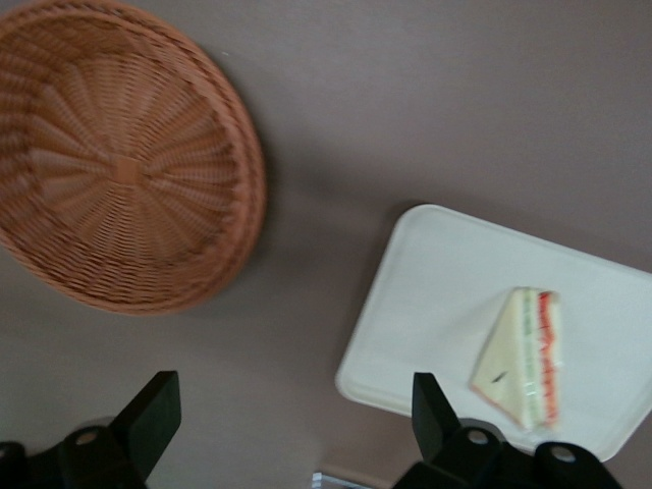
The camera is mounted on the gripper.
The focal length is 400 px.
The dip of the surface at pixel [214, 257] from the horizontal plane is 61 degrees.
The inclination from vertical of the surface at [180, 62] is 27 degrees.
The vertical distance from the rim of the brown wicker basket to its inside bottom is 4.6 centimetres.
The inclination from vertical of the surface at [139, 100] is 89 degrees.
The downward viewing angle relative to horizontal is 70 degrees.
